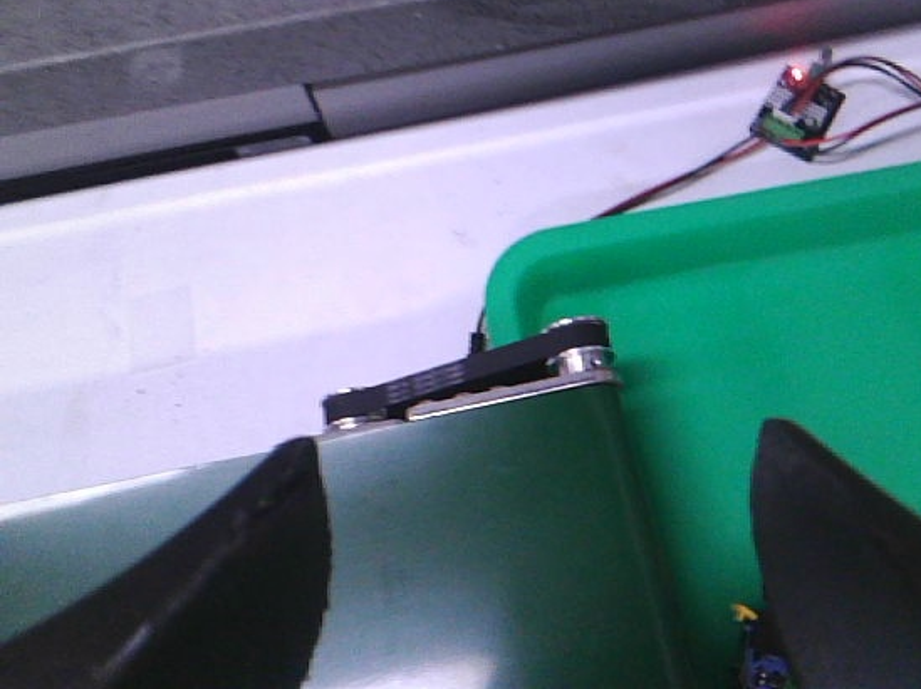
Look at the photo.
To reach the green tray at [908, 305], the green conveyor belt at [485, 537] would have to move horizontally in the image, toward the right.
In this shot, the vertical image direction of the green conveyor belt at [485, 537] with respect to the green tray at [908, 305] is down.
